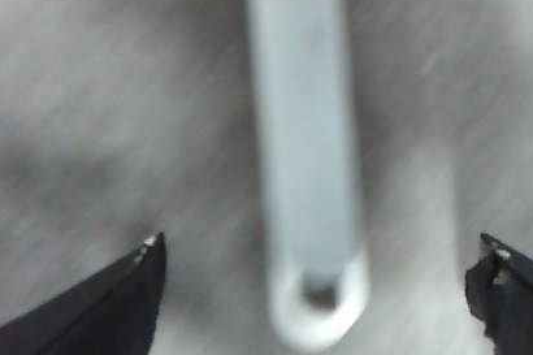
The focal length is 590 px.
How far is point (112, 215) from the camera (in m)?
0.135
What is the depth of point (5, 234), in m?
0.132
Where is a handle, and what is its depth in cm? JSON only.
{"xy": [297, 85], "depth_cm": 14.3}
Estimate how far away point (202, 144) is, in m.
0.139
